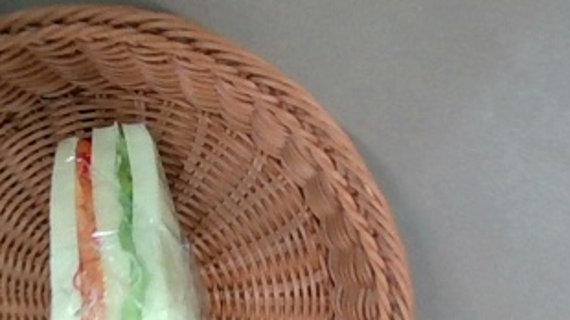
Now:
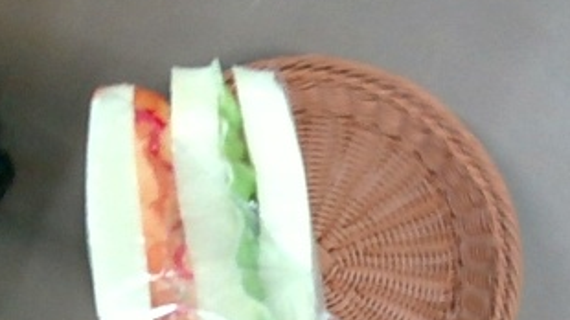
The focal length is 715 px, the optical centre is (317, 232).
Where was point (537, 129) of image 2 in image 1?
[470, 192]
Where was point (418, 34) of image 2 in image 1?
[338, 21]
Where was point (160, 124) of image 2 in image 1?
moved
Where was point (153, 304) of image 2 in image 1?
moved
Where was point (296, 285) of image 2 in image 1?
moved
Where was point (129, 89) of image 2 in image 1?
moved
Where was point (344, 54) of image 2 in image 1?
[229, 25]
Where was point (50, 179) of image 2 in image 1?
out of view
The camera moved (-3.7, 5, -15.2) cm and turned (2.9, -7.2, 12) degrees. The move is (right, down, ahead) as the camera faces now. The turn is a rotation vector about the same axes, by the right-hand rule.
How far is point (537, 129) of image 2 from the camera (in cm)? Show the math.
Same point in image 1: (470, 192)
Lens distortion: small
Without the rotation = (470, 192) rotated by (-2.9, 7.2, -12) degrees = (557, 186)
Parallax in y = 186 − 129 = 57 px
Pixels from centre = 186 − 232 = -46 px
Depth = (focal length × move down − pixels from centre × move ahead) ÷ parallax = (715 × 5 − (-46) × (-15.2)) ÷ 57 = (3575 − 699.2) ÷ 57 = 2875.8 ÷ 57 = 50.5 cm
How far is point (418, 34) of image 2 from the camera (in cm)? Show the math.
Same point in image 1: (338, 21)
Lens distortion: small
Without the rotation = (338, 21) rotated by (-2.9, 7.2, -12) degrees = (387, 49)
Parallax in x = 387 − 418 = -31 px
Pixels from centre = 387 − 317 = 70 px
Depth = (focal length × move right − pixels from centre × move ahead) ÷ parallax = (715 × (-3.7) − 70 × (-15.2)) ÷ (-31) = (-2645.5 − (-1064)) ÷ (-31) = -1581.5 ÷ (-31) = 51.0 cm
